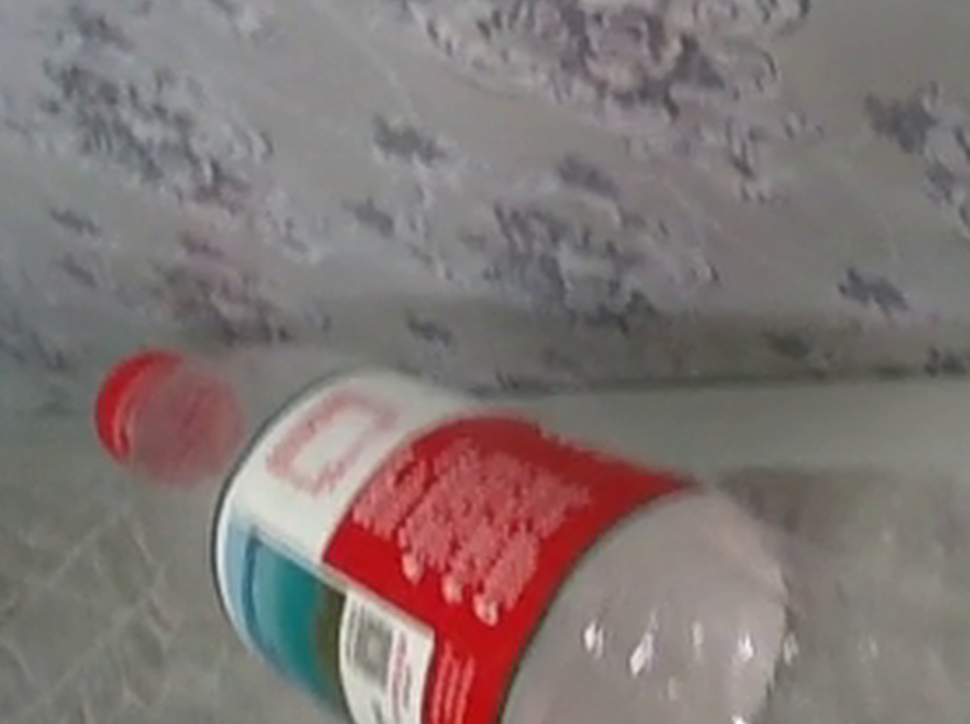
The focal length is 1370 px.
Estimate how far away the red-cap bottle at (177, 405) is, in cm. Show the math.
Physical size ≈ 3.1 cm
Edge pixels: (144, 472), (200, 360)
Apparent size = √((200 − 144)² + (472 − 360)²) = 125 px
Distance from the camera = focal length × physical size ÷ apparent size = 1370 × 3.1 ÷ 125 = 34.0 cm
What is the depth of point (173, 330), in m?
0.372
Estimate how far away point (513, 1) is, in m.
0.194
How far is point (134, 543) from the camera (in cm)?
39.2
